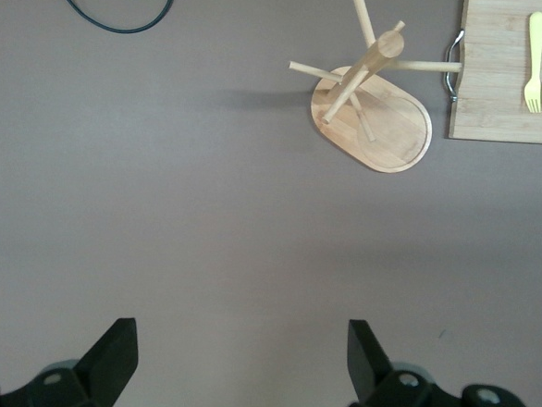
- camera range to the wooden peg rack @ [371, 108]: 61.0 cm
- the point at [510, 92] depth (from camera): 60.1 cm
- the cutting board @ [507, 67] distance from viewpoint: 59.6 cm
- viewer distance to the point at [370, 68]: 37.8 cm
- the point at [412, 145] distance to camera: 61.9 cm
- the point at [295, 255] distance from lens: 64.8 cm
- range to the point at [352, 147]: 61.8 cm
